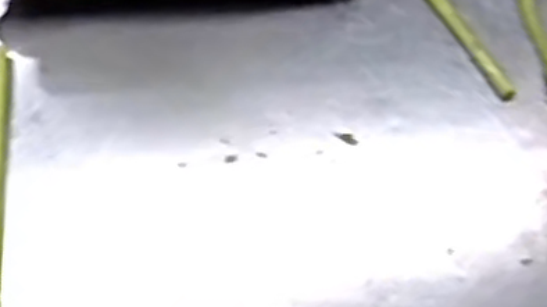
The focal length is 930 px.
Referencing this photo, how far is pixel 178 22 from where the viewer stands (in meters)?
0.811

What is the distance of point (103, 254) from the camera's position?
2.303ft

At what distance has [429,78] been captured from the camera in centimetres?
77.1

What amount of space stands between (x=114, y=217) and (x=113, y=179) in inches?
1.26

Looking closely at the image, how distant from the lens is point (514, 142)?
0.740 metres

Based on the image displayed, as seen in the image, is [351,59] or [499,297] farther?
[351,59]

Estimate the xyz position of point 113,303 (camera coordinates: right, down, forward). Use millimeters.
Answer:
(-120, 112, 685)

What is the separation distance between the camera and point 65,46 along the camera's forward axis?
2.595 ft

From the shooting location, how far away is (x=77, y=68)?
30.75 inches

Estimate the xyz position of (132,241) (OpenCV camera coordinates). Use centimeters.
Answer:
(-10.9, 6.7, 70.9)

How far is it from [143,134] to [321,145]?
0.473 ft

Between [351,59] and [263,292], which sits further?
[351,59]

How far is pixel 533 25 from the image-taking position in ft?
2.618

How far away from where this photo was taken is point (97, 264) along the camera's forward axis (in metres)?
0.699

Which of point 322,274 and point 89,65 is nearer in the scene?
point 322,274

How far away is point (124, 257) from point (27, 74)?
19.0 centimetres

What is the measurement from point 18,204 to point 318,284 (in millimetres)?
241

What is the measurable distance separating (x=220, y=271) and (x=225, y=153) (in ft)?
0.321

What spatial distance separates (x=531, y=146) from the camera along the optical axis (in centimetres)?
73.9

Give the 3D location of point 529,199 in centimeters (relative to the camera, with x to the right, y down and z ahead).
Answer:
(19.4, 3.5, 71.9)

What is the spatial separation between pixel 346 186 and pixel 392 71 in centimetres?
11.3
